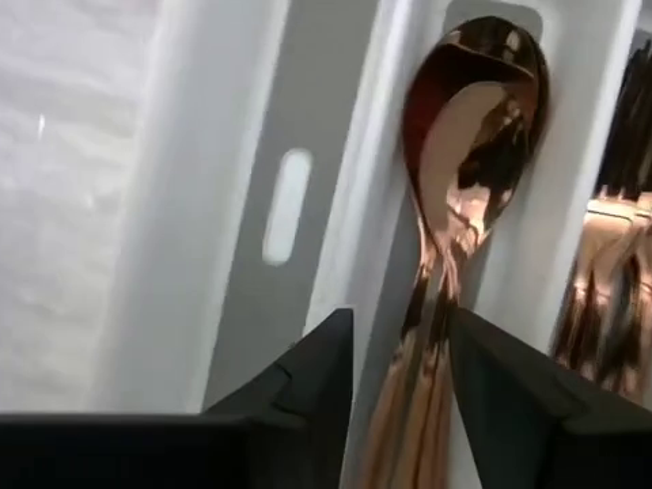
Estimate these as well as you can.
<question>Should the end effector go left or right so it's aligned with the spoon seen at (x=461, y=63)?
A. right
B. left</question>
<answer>A. right</answer>
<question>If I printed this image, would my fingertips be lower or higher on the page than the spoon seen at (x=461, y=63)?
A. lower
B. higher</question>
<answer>A. lower</answer>
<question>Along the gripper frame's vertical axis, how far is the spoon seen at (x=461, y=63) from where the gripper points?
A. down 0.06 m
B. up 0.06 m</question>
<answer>B. up 0.06 m</answer>
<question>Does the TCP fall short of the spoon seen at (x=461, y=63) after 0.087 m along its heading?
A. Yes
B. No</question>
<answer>B. No</answer>
